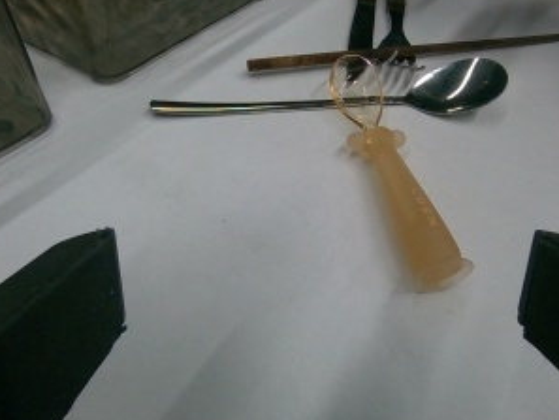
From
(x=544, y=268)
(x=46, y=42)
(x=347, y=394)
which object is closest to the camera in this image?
(x=544, y=268)

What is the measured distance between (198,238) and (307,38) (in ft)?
0.534

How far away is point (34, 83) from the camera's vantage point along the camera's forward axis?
6.62 inches

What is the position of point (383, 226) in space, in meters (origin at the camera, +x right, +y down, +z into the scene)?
(0.041, 0.007, 0.163)

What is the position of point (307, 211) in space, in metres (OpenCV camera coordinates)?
(0.011, 0.001, 0.165)

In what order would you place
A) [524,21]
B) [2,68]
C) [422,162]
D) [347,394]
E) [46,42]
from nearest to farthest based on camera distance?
[347,394], [2,68], [422,162], [46,42], [524,21]

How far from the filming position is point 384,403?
120mm

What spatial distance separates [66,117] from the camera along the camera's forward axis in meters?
0.188

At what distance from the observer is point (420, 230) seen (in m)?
0.145

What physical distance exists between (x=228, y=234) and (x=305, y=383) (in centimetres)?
6.0

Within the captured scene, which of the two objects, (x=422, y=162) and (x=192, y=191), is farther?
(x=422, y=162)

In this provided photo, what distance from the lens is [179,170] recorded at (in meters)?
0.173

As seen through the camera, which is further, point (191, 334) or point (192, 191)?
point (192, 191)

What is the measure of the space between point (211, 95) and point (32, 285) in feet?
0.534

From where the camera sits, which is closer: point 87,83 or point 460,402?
point 460,402

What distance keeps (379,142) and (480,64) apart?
0.079 m

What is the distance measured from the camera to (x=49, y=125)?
0.601ft

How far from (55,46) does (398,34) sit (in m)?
0.199

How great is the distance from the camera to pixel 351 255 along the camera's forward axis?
0.502ft

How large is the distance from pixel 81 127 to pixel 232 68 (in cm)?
8.5

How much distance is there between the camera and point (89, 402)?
0.371 ft

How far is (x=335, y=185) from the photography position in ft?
0.575

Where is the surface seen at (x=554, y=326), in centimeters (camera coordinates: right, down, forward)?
(5.1, 2.2, 7.4)
